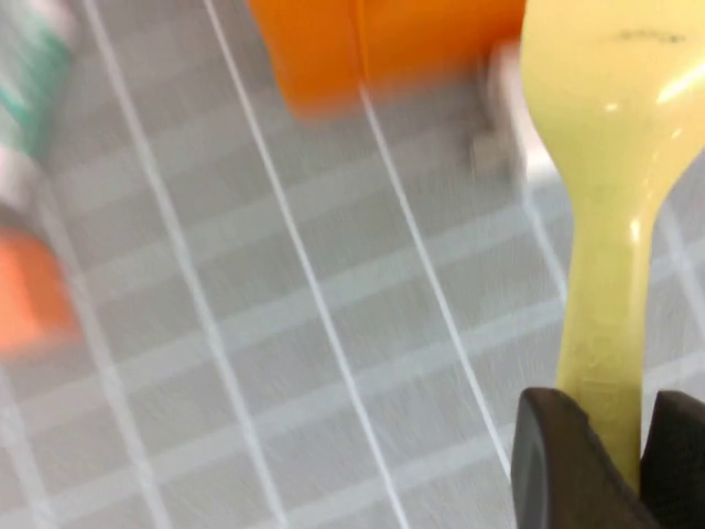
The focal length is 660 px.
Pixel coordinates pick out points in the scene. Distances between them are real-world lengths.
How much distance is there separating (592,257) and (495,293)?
17.6 cm

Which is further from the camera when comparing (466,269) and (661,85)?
(466,269)

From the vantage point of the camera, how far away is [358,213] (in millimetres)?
297

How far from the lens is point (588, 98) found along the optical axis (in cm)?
12.2

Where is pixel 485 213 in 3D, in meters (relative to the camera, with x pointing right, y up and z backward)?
(0.060, 0.027, -0.296)

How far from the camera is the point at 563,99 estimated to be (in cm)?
12.5

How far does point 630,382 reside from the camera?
0.12m

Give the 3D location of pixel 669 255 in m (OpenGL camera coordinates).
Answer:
(0.139, 0.009, -0.291)

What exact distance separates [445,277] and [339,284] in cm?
4.7

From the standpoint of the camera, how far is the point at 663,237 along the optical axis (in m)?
0.29

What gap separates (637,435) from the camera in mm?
114

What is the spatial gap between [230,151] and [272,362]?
0.10 meters

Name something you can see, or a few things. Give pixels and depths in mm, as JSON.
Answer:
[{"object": "yellow spoon", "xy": [603, 187], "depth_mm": 121}]

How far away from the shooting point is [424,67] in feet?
0.94

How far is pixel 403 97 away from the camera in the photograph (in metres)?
0.30

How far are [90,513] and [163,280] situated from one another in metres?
0.11

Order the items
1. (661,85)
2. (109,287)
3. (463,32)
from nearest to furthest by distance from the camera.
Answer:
(661,85)
(463,32)
(109,287)

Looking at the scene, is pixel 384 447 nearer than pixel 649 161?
No
